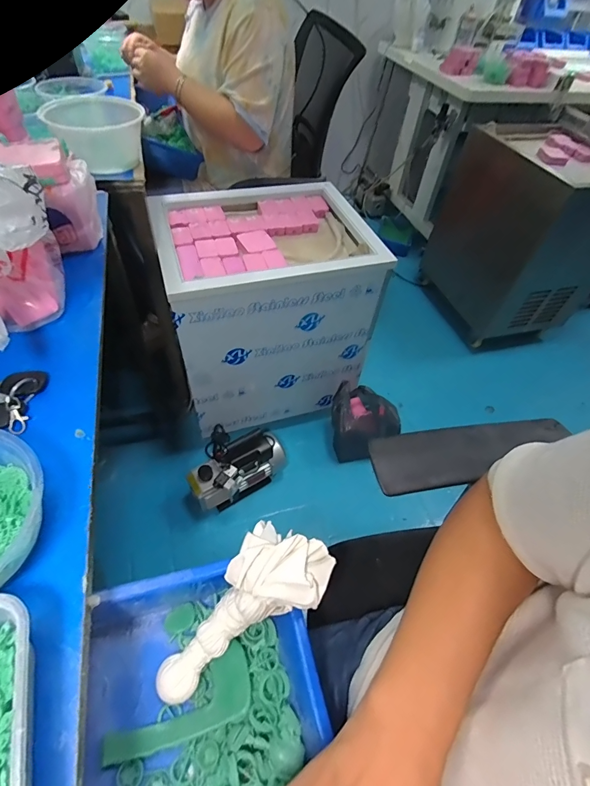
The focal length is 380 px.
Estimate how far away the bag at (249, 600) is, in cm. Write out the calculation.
Endpoints: (290, 531), (176, 704)
Physical size ≈ 20.1 cm
Size in the image = sqrt((290 - 176)^2 + (704 - 531)^2) = 207 px
Distance = focal length * physical size / size in the image = 380 * 20.1 / 207 = 36.9 cm
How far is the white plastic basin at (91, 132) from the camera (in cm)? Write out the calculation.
Endpoints: (36, 115), (145, 115)
Physical size ≈ 19.2 cm
Size in the image = 145 - 36 = 109 px
Distance = focal length * physical size / size in the image = 380 * 19.2 / 109 = 66.9 cm
